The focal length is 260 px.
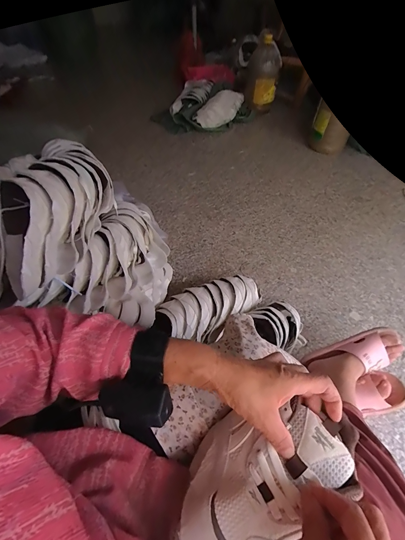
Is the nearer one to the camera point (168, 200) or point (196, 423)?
point (196, 423)

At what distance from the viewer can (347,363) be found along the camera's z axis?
0.596m

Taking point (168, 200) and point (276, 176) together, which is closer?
point (168, 200)

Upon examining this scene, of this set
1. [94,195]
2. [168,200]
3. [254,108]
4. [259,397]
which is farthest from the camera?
[254,108]

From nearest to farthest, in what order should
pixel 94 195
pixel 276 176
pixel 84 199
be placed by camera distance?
pixel 84 199, pixel 94 195, pixel 276 176

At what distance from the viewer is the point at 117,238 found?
0.581 metres

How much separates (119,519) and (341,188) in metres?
1.392

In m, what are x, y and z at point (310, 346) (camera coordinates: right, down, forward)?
(0.327, 0.232, 0.789)

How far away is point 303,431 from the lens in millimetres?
278

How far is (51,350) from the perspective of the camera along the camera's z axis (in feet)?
0.860

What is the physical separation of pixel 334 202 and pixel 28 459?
4.305ft

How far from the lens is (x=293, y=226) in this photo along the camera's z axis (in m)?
1.091

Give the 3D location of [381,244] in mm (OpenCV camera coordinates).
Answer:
(716, -101, 1038)

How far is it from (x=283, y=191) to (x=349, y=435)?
110.1 centimetres

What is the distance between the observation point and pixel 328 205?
1.177m

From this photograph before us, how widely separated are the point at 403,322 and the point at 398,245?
35.5 centimetres

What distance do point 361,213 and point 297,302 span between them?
0.586 meters

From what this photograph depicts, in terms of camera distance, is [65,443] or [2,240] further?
[2,240]

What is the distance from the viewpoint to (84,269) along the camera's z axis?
0.546 metres

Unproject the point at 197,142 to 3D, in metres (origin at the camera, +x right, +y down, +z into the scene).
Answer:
(-0.025, -0.691, 1.408)

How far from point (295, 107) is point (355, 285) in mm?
1309

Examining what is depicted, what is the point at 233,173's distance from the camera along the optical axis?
1273 millimetres

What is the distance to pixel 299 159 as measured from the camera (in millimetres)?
1384
